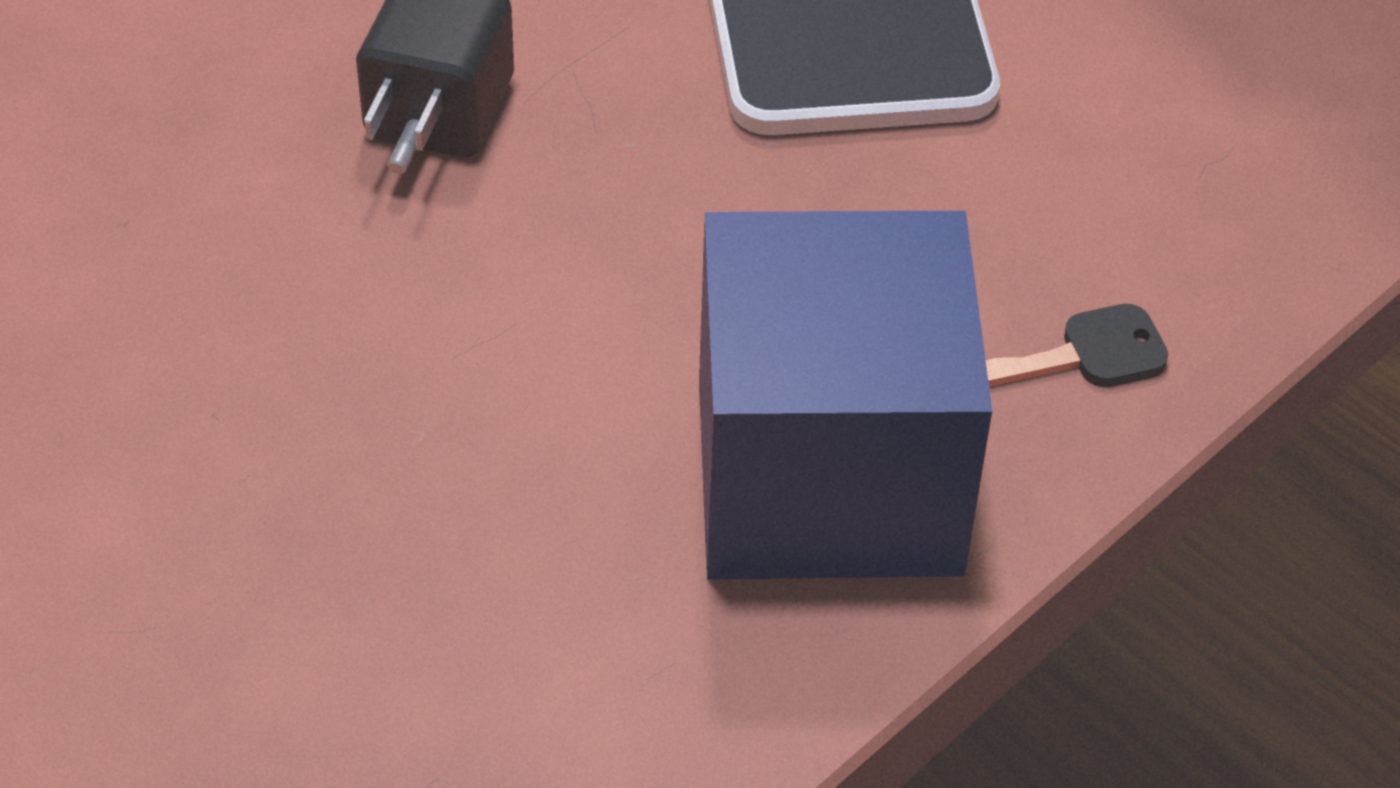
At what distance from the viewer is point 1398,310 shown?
64.7 cm

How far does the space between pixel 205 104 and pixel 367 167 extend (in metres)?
0.048

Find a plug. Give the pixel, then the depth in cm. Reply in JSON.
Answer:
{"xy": [434, 75], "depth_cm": 63.7}

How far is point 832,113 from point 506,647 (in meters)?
0.175

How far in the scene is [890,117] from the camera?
664mm

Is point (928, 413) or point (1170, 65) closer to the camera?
point (928, 413)

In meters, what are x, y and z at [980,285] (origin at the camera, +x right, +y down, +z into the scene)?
(0.067, -0.026, 0.634)

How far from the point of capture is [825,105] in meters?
0.661

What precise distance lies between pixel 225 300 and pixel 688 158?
120mm

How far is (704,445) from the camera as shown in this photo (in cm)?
58.2

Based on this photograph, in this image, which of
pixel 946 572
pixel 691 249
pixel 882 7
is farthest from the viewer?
pixel 882 7

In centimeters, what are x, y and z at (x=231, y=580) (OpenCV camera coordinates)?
(-10.2, 4.0, 57.3)

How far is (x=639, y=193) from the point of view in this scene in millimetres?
652

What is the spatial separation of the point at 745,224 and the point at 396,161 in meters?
0.112

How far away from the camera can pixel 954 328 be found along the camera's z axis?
0.549 meters

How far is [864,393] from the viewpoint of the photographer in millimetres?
537

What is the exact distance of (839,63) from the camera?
0.672 metres

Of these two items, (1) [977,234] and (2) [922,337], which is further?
(1) [977,234]
